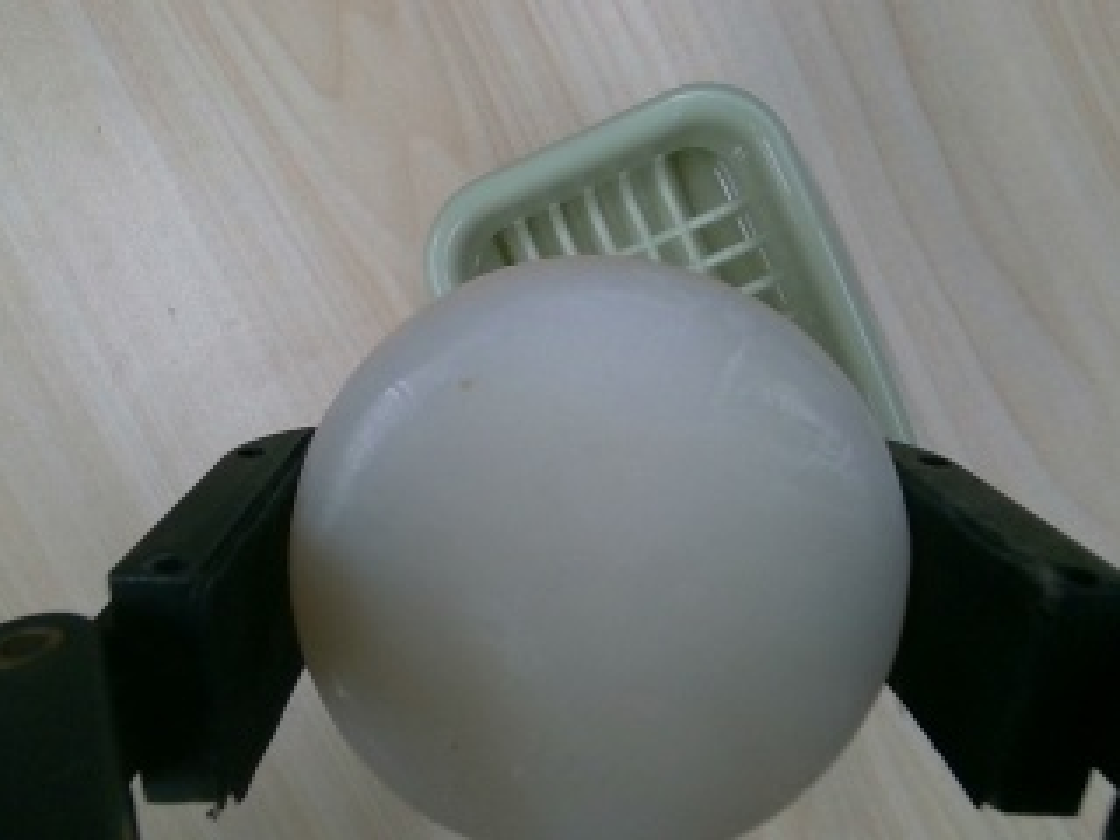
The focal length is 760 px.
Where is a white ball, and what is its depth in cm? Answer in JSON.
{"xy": [600, 519], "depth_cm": 7.2}
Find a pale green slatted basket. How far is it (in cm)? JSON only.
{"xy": [677, 183], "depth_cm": 17.9}
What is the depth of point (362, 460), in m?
0.073
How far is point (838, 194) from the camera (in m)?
0.192
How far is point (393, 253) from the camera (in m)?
0.198
